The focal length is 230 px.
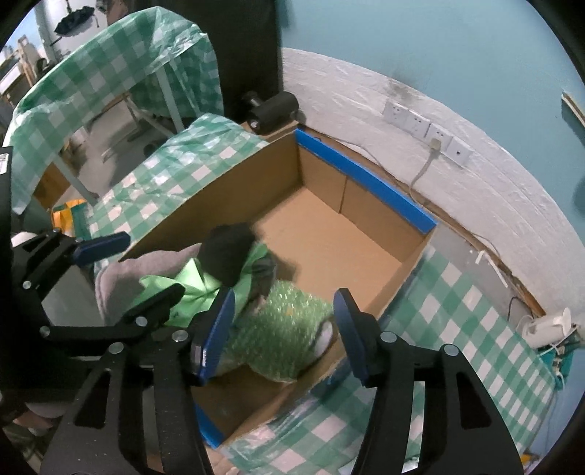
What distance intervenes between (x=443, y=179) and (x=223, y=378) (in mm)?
864

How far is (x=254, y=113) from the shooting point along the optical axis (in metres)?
0.79

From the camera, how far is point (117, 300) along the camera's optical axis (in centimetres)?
16.1

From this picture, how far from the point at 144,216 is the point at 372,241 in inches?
16.03

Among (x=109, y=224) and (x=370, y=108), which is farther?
(x=370, y=108)

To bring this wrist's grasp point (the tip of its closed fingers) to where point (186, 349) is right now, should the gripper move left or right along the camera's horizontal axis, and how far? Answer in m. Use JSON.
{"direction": "left", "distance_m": 0.036}

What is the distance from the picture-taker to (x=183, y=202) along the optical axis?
0.789 feet

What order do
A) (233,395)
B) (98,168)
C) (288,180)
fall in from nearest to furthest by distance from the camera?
(233,395) → (288,180) → (98,168)

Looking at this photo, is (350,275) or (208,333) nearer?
(208,333)

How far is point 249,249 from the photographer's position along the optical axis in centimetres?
23.2

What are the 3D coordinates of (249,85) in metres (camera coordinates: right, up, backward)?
(-0.137, 0.621, -0.769)

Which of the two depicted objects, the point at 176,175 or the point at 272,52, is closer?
the point at 176,175

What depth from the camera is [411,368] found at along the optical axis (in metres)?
0.06

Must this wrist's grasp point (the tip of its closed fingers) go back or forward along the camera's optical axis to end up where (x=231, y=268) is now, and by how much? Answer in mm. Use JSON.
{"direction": "forward", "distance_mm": 82}

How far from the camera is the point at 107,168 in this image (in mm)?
1043

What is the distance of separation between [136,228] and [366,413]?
47.7 centimetres

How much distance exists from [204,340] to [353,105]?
89.4cm

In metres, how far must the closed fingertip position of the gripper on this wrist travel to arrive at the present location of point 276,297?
0.11

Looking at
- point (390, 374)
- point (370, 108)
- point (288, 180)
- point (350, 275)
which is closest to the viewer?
point (390, 374)

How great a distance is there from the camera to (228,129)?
451 millimetres

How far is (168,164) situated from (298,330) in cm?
42.8

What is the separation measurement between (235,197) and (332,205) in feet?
0.48

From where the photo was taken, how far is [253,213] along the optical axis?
13.62 inches

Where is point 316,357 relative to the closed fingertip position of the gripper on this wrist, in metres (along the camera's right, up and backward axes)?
(0.034, -0.090, -0.082)

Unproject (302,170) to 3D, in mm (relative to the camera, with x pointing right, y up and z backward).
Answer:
(30, 104, -347)

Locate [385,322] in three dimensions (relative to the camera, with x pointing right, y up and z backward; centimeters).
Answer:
(12.8, -10.8, -24.9)

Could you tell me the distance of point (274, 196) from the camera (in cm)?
35.3
